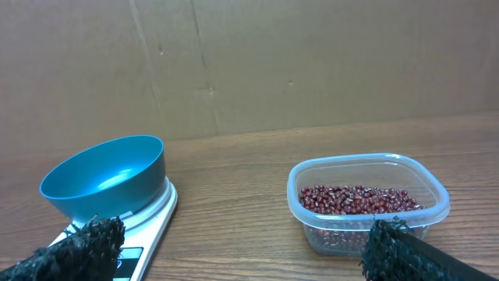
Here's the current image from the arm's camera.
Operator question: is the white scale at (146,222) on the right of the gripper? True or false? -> False
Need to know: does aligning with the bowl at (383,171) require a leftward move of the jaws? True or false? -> False
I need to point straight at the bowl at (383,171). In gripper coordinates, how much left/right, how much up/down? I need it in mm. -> The gripper should go 176 mm to the right and 102 mm down.
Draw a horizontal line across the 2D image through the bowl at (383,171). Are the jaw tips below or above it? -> In the 2D image, the jaw tips are below the bowl at (383,171).
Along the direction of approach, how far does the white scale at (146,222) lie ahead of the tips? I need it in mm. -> Something like 199 mm.
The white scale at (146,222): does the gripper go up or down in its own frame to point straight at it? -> Shift down.
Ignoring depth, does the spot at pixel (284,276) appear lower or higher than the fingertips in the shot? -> The spot at pixel (284,276) is lower in the shot.
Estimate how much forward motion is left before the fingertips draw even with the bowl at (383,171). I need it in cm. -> 21.0 cm ahead.
